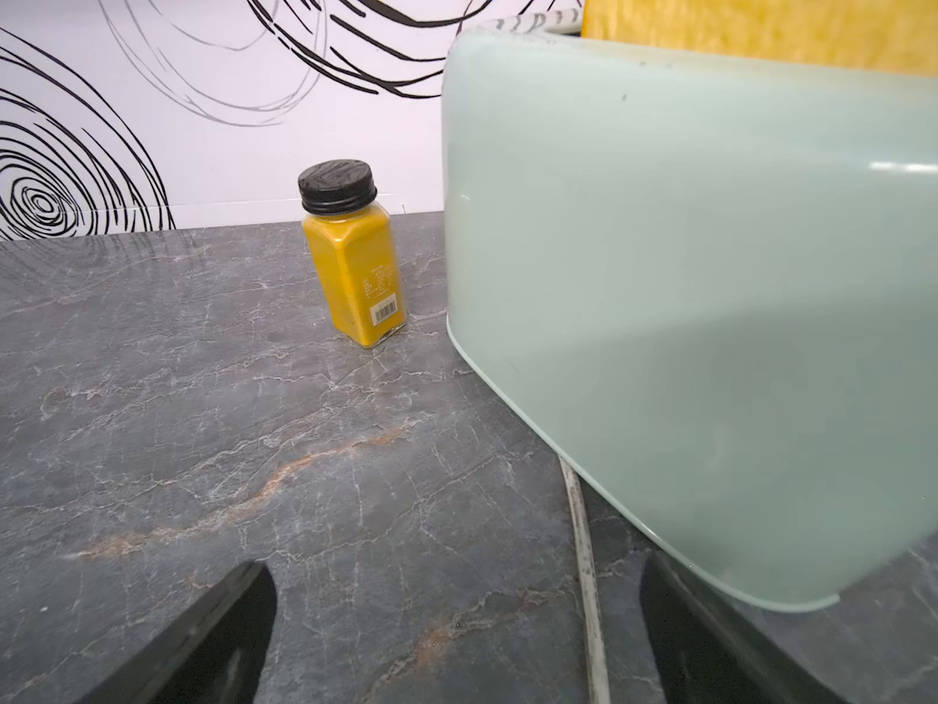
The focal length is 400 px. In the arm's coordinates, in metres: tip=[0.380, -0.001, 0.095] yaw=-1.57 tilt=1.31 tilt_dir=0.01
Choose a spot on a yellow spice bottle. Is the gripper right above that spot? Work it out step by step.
Yellow spice bottle: at (348, 222)
Spot straight below the gripper: (471, 674)
Offset right in the picture ≈ -0.064 m
Offset up in the picture ≈ 0.179 m
Picture right, in the arm's axes = (cos(yaw), sin(yaw)) = (cos(-1.57), sin(-1.57)) = (0.001, -1.000)
Picture up, in the arm's axes = (-sin(yaw), cos(yaw)) = (1.000, 0.001)
Move = offset right · picture right + offset up · picture up = -0.064 · (0.001, -1.000) + 0.179 · (1.000, 0.001) = (0.179, 0.064) m
New position = tip + move = (0.380, -0.001) + (0.179, 0.064) = (0.559, 0.063) m
Length of the move = √(0.179² + 0.064²) = 0.190 m
Lined up (within 0.02 m)? 0.190 ≥ 0.02, so no
